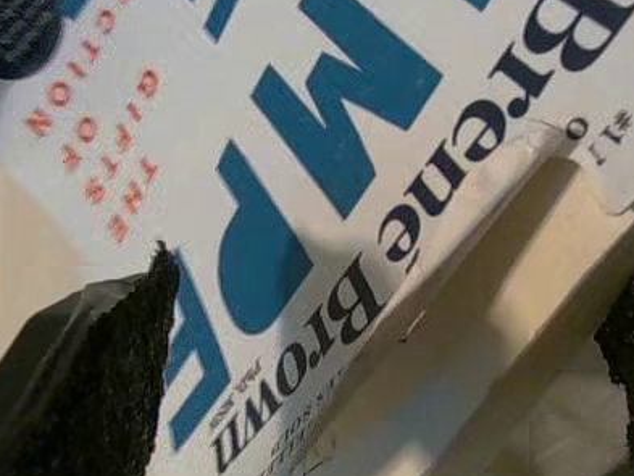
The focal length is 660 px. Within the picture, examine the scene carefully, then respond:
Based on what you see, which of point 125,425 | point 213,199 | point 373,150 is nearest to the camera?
point 125,425

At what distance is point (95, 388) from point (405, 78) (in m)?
0.07

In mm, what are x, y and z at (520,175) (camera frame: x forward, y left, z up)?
(78, -25, 8)

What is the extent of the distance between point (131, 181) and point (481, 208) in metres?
0.11

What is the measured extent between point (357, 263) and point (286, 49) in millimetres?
45

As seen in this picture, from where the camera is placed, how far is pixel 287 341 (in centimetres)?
12.5

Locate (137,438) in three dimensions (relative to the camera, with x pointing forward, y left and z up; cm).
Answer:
(8.8, 2.4, -2.7)

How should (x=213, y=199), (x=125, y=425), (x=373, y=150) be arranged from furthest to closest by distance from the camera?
(x=213, y=199)
(x=373, y=150)
(x=125, y=425)

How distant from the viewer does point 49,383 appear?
0.07 meters

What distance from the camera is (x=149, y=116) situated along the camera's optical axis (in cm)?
16.1

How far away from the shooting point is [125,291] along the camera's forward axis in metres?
0.09

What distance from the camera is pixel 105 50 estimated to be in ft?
0.56

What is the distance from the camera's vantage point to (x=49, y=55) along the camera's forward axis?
0.18m

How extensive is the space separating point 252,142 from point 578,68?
6.8 centimetres

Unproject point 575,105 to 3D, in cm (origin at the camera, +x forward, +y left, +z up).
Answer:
(8.3, -3.3, 1.7)

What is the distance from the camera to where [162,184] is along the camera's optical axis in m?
0.16

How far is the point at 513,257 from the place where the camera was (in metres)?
0.09

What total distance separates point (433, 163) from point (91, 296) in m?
0.05

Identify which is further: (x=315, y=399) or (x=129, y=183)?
(x=129, y=183)

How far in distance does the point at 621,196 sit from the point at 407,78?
0.127 ft

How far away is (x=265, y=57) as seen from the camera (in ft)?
0.43

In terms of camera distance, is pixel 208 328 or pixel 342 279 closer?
pixel 342 279

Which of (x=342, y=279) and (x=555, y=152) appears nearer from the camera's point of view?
(x=555, y=152)
